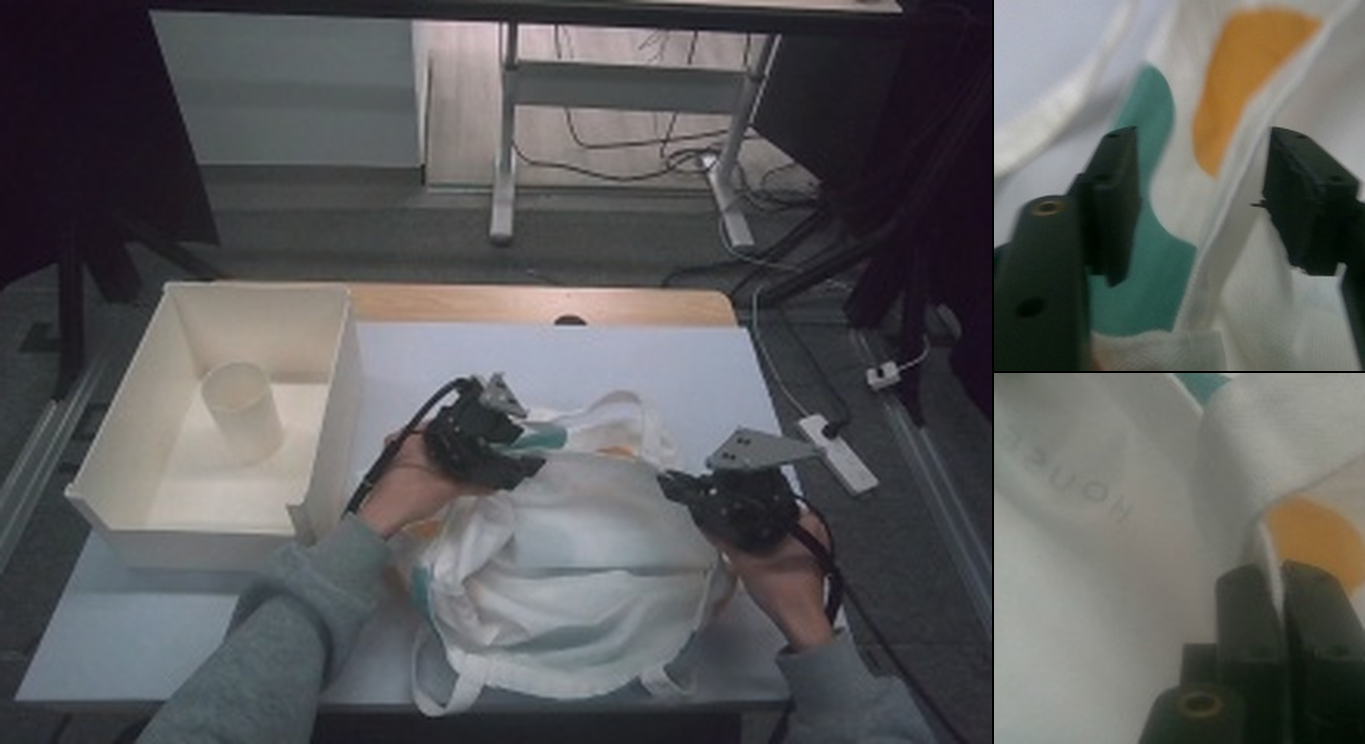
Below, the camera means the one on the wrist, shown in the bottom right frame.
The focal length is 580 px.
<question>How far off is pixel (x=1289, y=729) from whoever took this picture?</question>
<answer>About 7.8 centimetres</answer>
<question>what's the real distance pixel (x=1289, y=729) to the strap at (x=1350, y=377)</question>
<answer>About 6.6 centimetres</answer>
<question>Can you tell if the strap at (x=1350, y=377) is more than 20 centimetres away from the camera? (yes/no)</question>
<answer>No</answer>
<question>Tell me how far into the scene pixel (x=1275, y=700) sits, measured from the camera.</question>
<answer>About 7.6 centimetres</answer>
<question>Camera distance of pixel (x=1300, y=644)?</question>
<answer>About 8.0 centimetres</answer>
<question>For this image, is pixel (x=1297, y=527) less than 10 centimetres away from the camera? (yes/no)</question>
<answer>No</answer>
